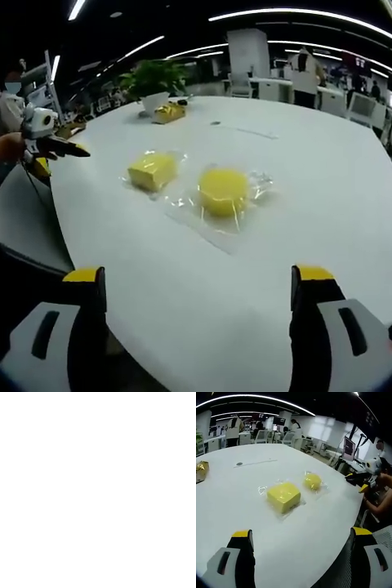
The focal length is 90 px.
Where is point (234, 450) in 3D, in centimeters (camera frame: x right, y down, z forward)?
(-58.2, -37.4, 61.5)

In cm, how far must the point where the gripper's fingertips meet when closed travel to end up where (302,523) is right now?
12.0

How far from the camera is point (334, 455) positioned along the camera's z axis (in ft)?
6.02

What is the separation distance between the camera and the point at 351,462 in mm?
749

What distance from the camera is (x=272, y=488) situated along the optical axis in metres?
0.27

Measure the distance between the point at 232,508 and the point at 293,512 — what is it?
0.631 ft

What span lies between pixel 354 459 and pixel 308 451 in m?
3.47

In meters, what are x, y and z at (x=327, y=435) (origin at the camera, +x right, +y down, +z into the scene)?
(1.822, -3.086, 3.888)

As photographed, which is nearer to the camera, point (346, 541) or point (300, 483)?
point (346, 541)

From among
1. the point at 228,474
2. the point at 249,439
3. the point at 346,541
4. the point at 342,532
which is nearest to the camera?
the point at 346,541

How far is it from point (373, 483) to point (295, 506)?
1.080 feet

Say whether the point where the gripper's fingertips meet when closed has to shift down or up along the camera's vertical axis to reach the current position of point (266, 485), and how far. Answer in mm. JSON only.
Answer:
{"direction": "up", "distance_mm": 69}

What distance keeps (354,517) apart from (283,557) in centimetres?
30.8

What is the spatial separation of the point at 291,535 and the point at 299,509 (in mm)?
95

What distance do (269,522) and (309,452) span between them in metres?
4.75

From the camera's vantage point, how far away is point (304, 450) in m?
4.44

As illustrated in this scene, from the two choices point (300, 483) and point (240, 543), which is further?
point (300, 483)

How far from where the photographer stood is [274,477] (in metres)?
0.39

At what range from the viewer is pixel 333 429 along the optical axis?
11.523 ft

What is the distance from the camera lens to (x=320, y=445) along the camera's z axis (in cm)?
424.9

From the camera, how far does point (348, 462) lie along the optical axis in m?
0.66

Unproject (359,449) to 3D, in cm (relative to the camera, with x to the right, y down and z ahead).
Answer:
(317.6, -203.7, 299.4)

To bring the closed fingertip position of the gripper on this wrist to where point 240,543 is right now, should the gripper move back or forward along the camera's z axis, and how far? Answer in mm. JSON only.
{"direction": "back", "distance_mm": 62}

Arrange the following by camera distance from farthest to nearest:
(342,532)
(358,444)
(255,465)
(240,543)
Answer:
1. (358,444)
2. (255,465)
3. (342,532)
4. (240,543)

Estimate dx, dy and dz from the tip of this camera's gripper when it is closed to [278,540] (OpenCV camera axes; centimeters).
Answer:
(-4.9, 6.9, 5.8)

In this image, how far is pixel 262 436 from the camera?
2.15 meters

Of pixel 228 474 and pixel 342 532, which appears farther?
pixel 228 474
